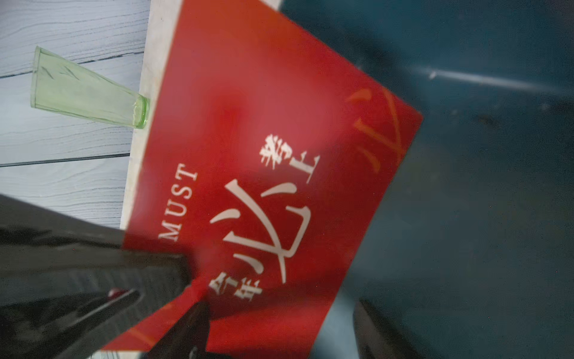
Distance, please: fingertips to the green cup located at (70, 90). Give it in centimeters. Approx. 41.8 cm.
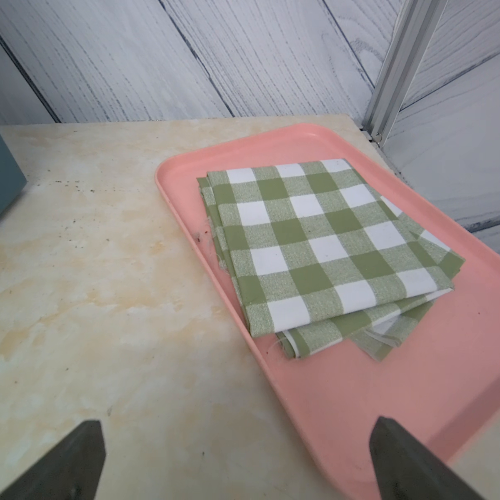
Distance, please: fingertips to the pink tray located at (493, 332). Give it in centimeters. Approx. 19.5 cm.
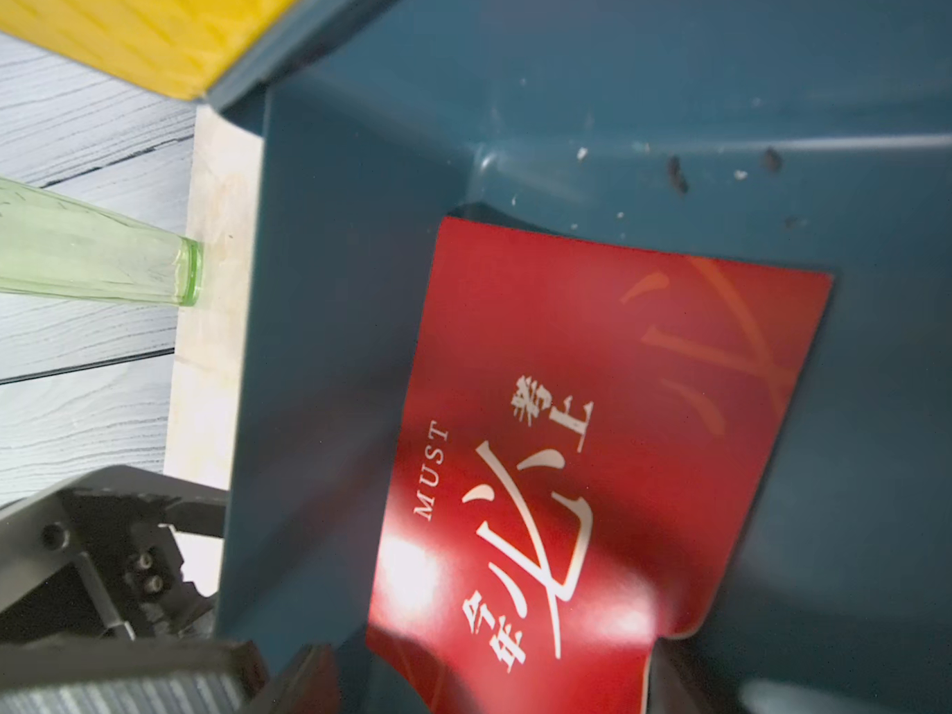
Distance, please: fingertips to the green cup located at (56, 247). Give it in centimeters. Approx. 44.5 cm.
